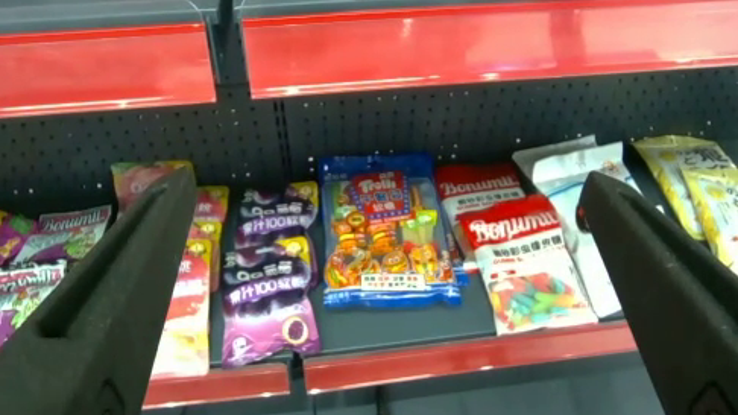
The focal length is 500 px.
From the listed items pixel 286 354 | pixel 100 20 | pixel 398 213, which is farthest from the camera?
pixel 398 213

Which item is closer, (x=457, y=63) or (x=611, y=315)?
(x=457, y=63)

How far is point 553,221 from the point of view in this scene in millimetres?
641

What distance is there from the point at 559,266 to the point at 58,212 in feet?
2.390

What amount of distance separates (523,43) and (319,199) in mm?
459

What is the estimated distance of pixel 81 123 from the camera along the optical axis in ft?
2.129

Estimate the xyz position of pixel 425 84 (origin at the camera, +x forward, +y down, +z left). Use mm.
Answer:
(271, -67, -31)

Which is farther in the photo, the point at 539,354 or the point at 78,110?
the point at 539,354

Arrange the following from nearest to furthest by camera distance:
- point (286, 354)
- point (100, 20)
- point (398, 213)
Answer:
1. point (100, 20)
2. point (286, 354)
3. point (398, 213)

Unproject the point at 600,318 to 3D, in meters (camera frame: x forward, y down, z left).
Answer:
(0.618, 0.137, -0.286)

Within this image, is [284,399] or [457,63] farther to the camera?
[284,399]

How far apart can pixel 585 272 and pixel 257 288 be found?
1.362 ft

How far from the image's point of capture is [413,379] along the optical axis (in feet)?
2.051

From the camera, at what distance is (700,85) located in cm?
77.1

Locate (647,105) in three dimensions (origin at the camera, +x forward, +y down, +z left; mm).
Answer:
(779, -158, -432)

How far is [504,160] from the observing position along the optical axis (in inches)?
30.99

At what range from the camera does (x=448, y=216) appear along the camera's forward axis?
68.2 cm

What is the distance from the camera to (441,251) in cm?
63.4

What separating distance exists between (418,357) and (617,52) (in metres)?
0.415

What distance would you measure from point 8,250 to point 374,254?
19.92 inches

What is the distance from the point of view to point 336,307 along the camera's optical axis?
0.602m

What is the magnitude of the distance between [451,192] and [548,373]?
328 millimetres

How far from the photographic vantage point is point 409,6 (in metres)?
0.256
